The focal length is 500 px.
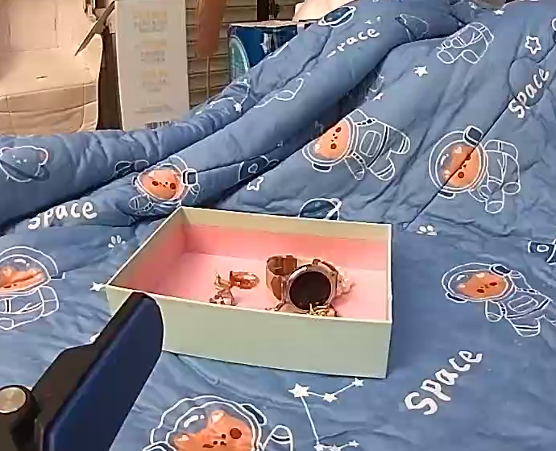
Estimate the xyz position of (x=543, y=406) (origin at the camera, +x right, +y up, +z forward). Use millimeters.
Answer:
(165, -124, 274)

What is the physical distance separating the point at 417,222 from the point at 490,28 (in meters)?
0.25

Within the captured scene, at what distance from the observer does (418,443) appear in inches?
10.42

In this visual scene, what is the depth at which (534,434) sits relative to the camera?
0.26 metres

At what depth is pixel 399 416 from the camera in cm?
28.8

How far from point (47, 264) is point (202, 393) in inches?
8.18

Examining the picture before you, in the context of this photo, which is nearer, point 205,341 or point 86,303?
point 205,341

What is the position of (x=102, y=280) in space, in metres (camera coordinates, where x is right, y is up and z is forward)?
(-0.156, -0.052, 0.422)

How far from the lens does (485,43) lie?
0.50 metres

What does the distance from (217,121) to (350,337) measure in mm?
384

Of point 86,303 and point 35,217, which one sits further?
point 35,217

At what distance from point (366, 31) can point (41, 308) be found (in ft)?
1.63

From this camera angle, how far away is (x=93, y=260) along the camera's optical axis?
1.469 feet

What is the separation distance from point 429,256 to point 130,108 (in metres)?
0.53

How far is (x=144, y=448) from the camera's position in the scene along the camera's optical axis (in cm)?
26.4

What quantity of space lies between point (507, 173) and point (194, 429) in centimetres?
41.1

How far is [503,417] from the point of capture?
27.1 centimetres

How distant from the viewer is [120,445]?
263mm

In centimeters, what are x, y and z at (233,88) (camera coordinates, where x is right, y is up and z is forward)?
(-6.4, 18.5, 66.1)

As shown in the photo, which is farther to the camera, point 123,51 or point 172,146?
point 123,51

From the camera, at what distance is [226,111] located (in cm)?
62.8

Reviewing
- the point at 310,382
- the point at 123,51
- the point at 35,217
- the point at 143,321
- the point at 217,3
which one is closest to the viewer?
the point at 143,321

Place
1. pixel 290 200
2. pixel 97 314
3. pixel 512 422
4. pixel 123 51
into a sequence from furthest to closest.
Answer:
1. pixel 123 51
2. pixel 290 200
3. pixel 97 314
4. pixel 512 422
